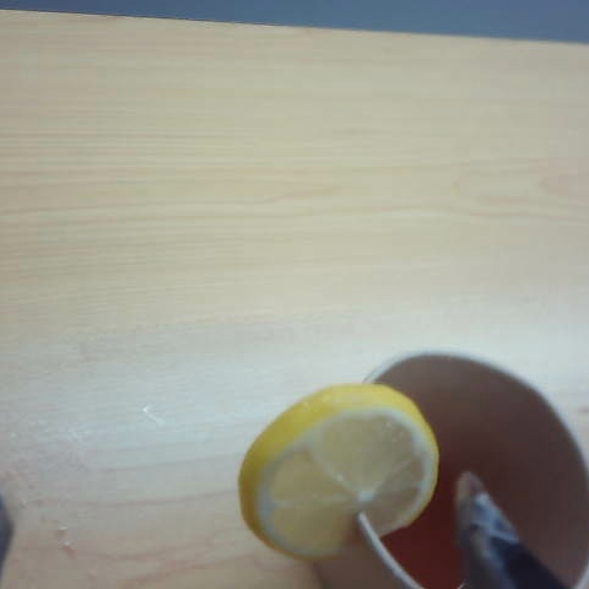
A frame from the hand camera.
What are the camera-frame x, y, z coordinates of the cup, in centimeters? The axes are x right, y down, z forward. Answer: (6.9, 4.3, 18.0)
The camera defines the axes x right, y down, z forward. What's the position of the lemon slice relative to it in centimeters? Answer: (1.6, 3.7, 13.5)
